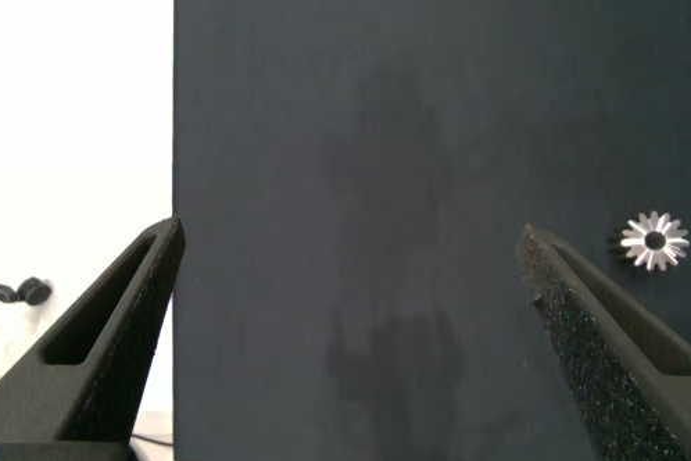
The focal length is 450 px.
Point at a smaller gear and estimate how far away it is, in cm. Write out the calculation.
Location: (654, 242)
Edges: (643, 214), (666, 266)
Size in the image = √((666 - 643)² + (266 - 214)²) = 57 px
Actual size ≈ 4.8 cm
Depth = focal length × actual size / size in the image = 450 × 4.8 / 57 = 37.9 cm
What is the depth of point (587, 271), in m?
0.10
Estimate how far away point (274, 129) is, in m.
0.49
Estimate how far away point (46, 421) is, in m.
0.07
